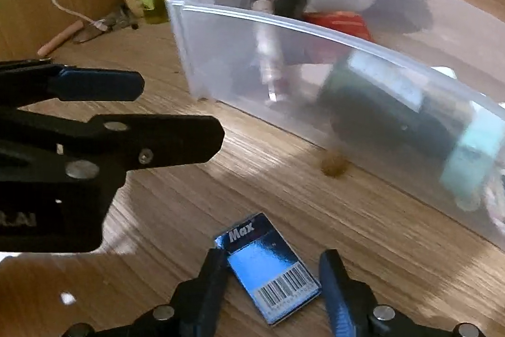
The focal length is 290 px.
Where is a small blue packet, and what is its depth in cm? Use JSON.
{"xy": [276, 280], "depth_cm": 11.9}
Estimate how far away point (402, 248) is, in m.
0.131
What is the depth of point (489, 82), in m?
0.188
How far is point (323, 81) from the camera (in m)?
0.127
